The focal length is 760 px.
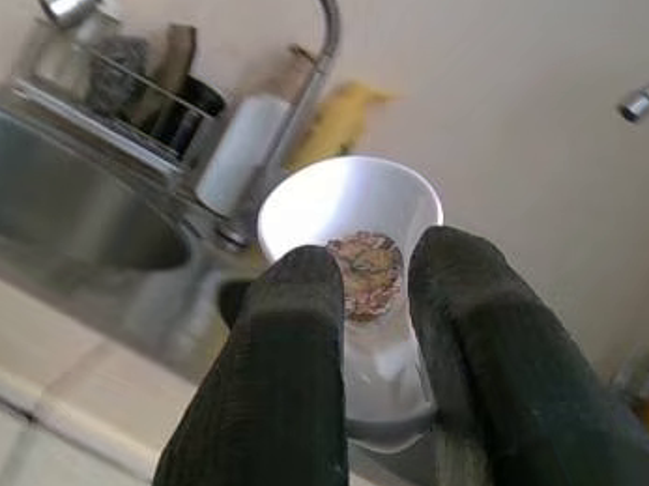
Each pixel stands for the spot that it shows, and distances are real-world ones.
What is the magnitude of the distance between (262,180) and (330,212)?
0.55 meters

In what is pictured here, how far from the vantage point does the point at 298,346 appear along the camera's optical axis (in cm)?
6.8

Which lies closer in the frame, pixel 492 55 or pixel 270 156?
pixel 270 156

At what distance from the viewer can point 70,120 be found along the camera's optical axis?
73.2 centimetres

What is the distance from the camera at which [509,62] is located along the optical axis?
821mm

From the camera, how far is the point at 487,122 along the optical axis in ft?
2.69

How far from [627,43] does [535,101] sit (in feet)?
0.40

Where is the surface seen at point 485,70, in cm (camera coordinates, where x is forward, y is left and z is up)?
(81.8, -17.3, 18.7)

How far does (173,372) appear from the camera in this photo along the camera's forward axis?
1.005 feet

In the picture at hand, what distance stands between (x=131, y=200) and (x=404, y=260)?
0.58m

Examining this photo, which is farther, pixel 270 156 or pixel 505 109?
pixel 505 109

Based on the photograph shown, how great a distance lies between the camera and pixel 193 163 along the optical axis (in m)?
0.76

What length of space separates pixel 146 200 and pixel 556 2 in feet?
1.61

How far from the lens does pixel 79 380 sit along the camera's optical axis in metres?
0.26

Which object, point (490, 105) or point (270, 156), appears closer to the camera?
point (270, 156)

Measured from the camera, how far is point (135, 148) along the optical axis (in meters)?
0.73

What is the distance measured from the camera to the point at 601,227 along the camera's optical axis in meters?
0.84

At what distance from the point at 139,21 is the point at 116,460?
0.63 meters

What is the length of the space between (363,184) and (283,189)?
0.051 feet

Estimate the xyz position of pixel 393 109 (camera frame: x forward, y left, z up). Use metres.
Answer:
(0.808, -0.073, 0.143)

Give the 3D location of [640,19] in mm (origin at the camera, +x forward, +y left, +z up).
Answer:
(831, -347, 246)
